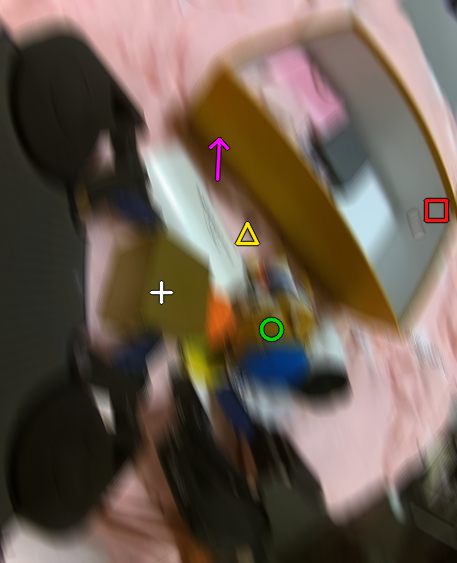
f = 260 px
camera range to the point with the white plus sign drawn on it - 12.9 cm
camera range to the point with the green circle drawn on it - 17.1 cm
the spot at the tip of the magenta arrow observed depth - 20.2 cm
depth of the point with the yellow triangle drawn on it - 25.8 cm
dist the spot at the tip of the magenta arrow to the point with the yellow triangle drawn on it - 9.7 cm
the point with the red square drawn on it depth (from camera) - 27.8 cm
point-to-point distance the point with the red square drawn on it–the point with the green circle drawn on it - 33.2 cm
